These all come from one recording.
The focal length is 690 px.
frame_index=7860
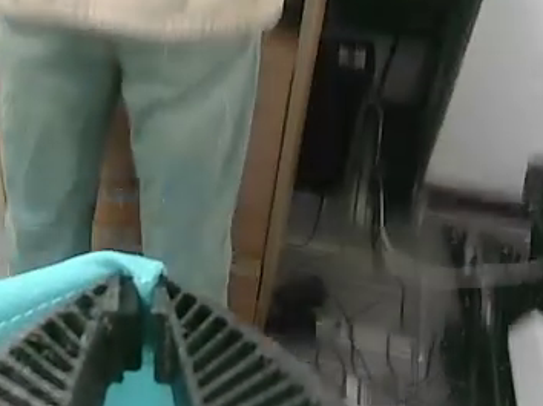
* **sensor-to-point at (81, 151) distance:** 37.2 inches
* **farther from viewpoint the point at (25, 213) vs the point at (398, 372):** The point at (398, 372)
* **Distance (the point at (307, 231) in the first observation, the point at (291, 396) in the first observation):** 60.9 inches
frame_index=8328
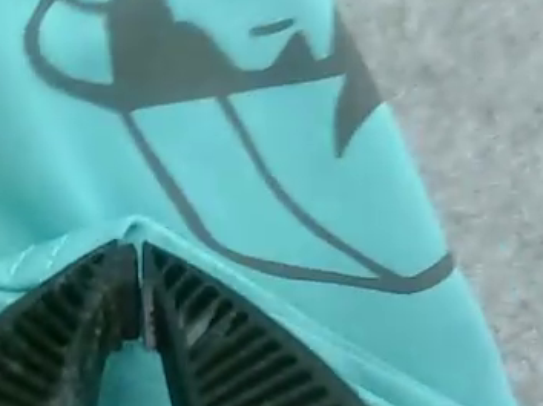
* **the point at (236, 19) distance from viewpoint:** 5.8 inches
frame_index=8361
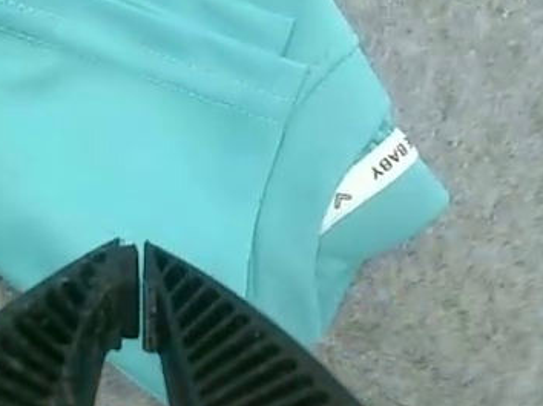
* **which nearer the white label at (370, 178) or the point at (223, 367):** The point at (223, 367)
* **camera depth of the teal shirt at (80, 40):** 6.9 inches
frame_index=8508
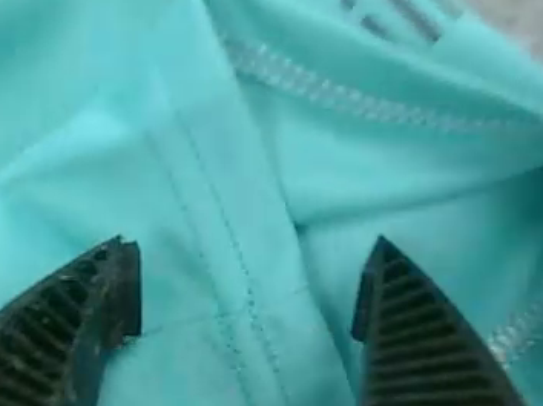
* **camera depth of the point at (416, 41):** 5.6 inches
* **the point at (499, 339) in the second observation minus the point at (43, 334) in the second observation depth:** 3.5 inches
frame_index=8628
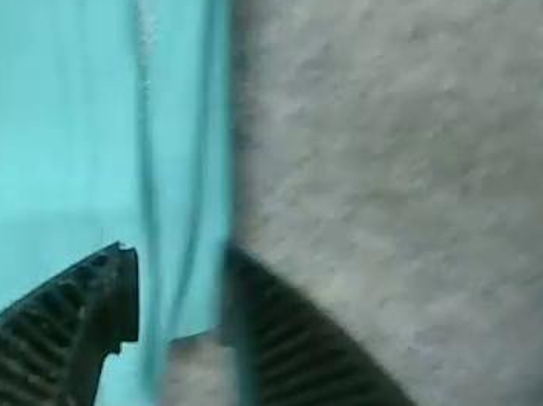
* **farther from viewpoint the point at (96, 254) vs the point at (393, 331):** The point at (393, 331)
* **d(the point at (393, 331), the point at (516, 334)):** 1.2 inches
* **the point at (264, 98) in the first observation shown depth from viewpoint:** 46.0 inches
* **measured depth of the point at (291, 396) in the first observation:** 3.8 inches
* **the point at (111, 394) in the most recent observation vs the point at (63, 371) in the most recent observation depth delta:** 3.5 inches
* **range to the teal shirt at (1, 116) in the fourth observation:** 5.1 inches
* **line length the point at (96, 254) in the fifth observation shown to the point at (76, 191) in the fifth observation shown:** 1.9 inches
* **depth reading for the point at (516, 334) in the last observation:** 7.5 inches
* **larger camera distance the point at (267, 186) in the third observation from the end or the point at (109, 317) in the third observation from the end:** The point at (267, 186) in the third observation from the end
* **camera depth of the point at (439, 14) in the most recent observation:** 6.7 inches
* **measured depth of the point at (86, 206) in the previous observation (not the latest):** 5.2 inches
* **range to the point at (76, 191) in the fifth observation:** 6.7 inches
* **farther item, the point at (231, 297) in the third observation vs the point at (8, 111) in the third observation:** The point at (8, 111) in the third observation
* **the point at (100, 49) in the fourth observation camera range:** 5.3 inches
